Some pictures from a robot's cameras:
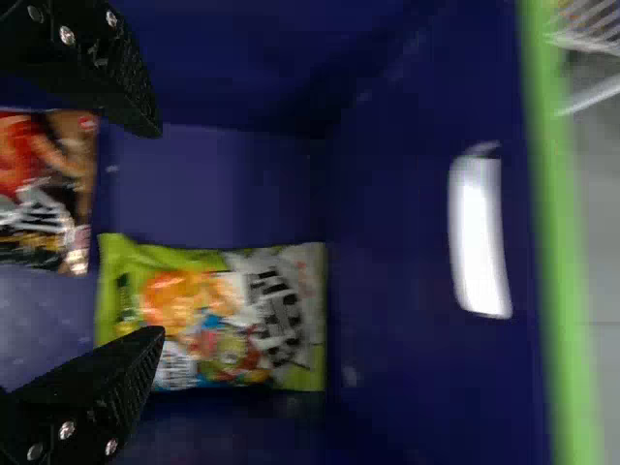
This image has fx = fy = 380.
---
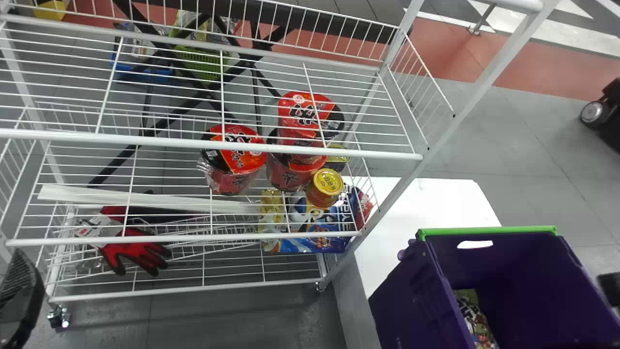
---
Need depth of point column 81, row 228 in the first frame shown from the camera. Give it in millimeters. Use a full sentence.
Relative to the camera, point column 81, row 228 in the first frame shown sits at a depth of 364 mm.
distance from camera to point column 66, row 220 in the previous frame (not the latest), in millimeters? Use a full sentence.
The depth of point column 66, row 220 in the previous frame (not the latest) is 355 mm.
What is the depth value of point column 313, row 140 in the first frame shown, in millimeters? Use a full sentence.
The picture puts point column 313, row 140 in the first frame shown at a depth of 449 mm.
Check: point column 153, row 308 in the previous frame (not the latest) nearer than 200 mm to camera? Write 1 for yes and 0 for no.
0
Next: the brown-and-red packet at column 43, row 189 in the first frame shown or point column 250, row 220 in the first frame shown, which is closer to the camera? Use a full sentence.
Measured from the camera, the closer of the brown-and-red packet at column 43, row 189 in the first frame shown and point column 250, row 220 in the first frame shown is the brown-and-red packet at column 43, row 189 in the first frame shown.
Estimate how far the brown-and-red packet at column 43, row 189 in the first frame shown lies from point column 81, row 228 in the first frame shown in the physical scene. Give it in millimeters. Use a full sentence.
As the crow flies, point column 81, row 228 in the first frame shown to the brown-and-red packet at column 43, row 189 in the first frame shown is 48 mm.
